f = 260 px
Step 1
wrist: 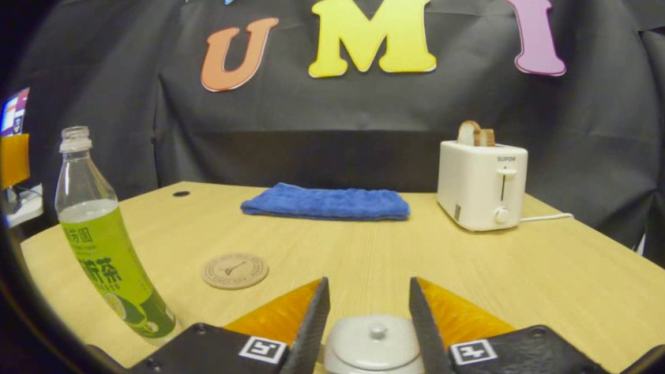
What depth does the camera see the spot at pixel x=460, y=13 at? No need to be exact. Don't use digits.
Forty-six centimetres
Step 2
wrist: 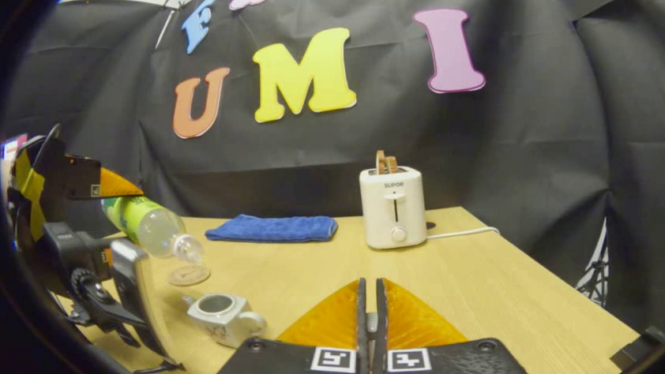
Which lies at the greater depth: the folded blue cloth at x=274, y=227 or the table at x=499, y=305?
The folded blue cloth
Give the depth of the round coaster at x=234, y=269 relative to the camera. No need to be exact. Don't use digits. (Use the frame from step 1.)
Twenty-nine centimetres
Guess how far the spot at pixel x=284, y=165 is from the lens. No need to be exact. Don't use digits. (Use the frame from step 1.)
Seventy-three centimetres
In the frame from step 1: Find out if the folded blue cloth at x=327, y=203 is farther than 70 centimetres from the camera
No
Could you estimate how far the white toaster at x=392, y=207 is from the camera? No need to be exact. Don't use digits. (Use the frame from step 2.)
Forty-six centimetres
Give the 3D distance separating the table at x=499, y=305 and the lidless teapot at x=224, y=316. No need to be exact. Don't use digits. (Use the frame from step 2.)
Thirty centimetres
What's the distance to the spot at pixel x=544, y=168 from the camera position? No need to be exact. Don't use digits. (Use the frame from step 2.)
Fifty centimetres
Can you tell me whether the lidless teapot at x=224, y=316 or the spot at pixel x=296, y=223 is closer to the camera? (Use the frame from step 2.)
The lidless teapot at x=224, y=316
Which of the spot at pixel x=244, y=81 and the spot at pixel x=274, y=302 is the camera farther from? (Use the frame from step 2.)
The spot at pixel x=244, y=81
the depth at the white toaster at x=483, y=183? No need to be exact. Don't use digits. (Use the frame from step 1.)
Thirty-six centimetres
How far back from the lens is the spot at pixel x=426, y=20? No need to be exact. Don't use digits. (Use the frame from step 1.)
Fifty centimetres
